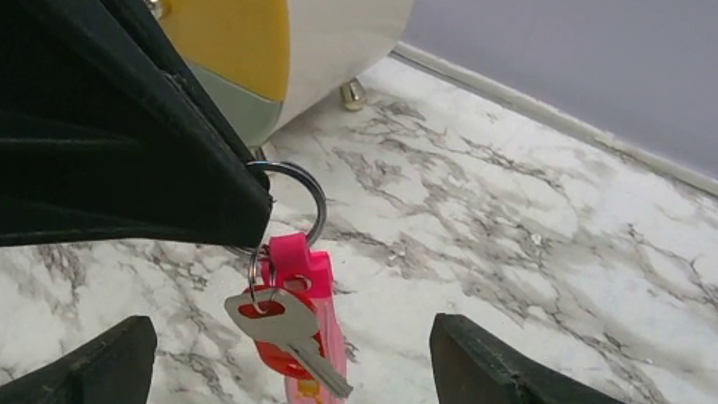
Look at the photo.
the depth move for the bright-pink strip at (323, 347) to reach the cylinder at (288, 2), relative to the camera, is farther
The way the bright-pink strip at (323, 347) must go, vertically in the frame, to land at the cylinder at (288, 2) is up.
